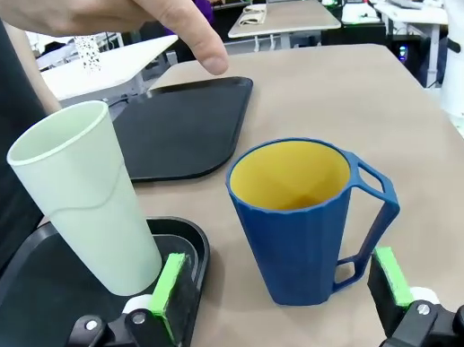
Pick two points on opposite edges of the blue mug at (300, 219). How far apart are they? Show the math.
Physical span ≈ 10.1 cm
Endpoints: (249, 240), (391, 183)
Span in the image = √((391 - 249)² + (240 - 183)²) = 153 px
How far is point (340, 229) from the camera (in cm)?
19.7
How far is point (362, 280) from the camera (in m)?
0.261
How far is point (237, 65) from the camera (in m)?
0.774
